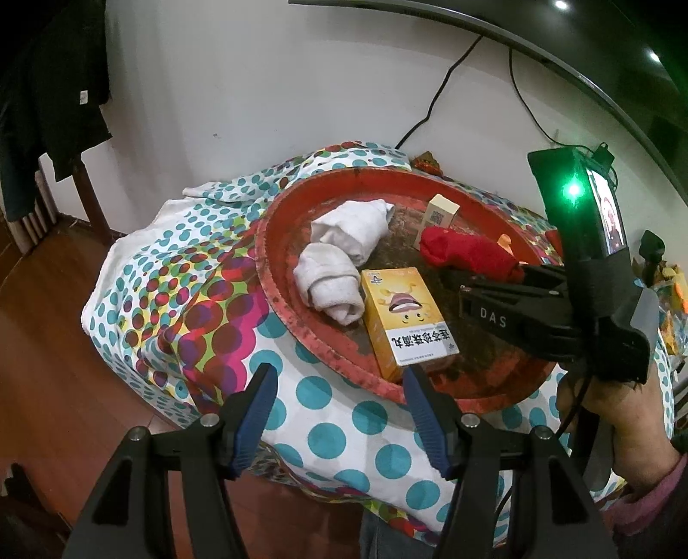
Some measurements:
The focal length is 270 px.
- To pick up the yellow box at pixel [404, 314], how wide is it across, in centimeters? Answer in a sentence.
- The real width of the yellow box at pixel [404, 314] is roughly 5.7 centimeters.
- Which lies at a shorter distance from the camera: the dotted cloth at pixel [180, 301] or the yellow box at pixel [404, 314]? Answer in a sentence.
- Out of the dotted cloth at pixel [180, 301] and the yellow box at pixel [404, 314], closest to the camera is the yellow box.
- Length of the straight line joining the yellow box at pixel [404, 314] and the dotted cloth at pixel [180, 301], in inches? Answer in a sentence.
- As the crow flies, the yellow box at pixel [404, 314] to the dotted cloth at pixel [180, 301] is 11.8 inches.
